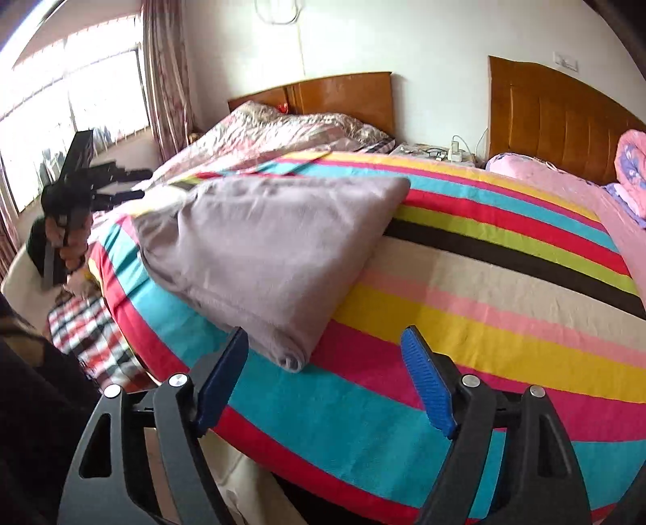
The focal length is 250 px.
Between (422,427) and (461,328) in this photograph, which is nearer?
(422,427)

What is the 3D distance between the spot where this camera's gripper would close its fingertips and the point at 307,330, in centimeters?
4.3

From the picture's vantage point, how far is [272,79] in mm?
1559

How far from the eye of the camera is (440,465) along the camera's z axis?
10.8cm

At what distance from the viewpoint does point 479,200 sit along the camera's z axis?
0.340 meters

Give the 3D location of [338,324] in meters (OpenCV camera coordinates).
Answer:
(0.011, 0.049, 0.210)

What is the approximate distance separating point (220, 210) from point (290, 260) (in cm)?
15.0

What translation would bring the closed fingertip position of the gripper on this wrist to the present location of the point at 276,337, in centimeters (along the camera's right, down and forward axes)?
(-3.4, 1.0, 3.0)

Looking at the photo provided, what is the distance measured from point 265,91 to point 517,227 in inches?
80.56

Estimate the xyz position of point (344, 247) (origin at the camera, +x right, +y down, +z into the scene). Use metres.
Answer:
(0.017, -0.017, 0.219)

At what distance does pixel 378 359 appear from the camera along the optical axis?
179mm

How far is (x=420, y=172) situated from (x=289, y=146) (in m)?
0.909

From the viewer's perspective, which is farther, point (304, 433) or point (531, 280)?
point (531, 280)

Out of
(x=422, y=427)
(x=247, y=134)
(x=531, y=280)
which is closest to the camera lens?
(x=422, y=427)

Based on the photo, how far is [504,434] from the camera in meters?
0.108

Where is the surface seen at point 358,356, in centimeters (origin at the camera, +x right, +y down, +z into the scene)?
(2.6, 6.9, 18.3)

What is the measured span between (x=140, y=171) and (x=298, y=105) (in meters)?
1.733

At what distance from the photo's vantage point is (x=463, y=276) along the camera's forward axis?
22.8 cm

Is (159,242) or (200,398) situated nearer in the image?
(200,398)

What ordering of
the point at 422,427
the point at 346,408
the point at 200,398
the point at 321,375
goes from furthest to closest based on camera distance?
the point at 321,375 → the point at 346,408 → the point at 422,427 → the point at 200,398

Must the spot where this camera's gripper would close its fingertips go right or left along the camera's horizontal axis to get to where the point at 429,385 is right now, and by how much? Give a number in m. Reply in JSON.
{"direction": "right", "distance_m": 0.037}

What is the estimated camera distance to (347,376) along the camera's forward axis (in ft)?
0.564

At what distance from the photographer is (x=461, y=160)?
3.581 feet

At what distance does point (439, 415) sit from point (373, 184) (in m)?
0.300

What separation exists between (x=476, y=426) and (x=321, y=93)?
6.210 ft

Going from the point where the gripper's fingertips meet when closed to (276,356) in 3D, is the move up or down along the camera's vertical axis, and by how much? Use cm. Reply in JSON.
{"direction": "down", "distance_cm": 2.4}

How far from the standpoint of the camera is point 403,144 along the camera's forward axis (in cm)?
139.2
